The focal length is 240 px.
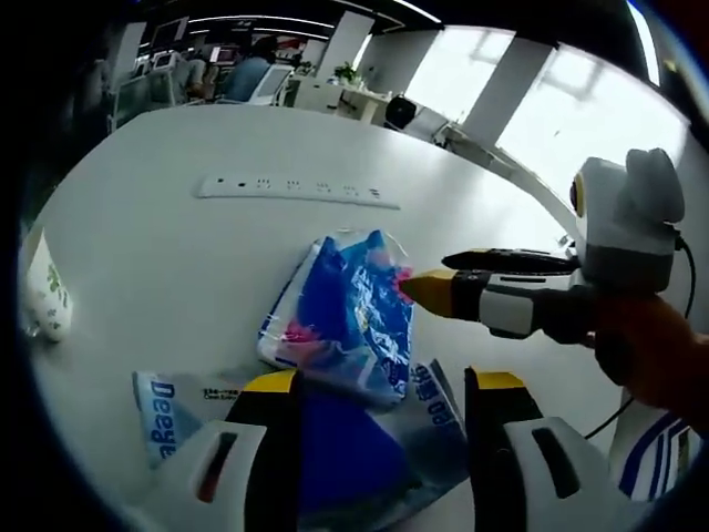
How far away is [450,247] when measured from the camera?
33.3cm

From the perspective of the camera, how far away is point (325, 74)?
131.95 inches

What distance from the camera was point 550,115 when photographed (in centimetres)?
150.8

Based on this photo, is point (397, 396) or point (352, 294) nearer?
point (397, 396)

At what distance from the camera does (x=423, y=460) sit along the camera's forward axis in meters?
0.118

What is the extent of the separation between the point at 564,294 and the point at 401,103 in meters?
2.380

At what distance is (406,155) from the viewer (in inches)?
23.21

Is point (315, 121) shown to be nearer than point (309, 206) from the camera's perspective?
No

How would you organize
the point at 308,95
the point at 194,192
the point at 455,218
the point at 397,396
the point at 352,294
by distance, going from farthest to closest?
the point at 308,95, the point at 455,218, the point at 194,192, the point at 352,294, the point at 397,396

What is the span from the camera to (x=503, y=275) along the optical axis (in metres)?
0.127

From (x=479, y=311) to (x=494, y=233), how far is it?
1.309 ft

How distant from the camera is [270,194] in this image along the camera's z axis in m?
0.260

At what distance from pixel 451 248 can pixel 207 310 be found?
0.309m

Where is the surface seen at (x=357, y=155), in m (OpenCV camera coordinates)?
(-0.041, -0.247, 0.451)

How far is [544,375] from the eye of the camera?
231 millimetres

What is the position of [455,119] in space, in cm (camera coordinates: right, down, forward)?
(108.7, -211.3, 259.7)

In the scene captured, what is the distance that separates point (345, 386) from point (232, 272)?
0.132 meters

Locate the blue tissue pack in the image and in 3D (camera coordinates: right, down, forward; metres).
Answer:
(349,316), at (-0.016, 0.026, 0.140)
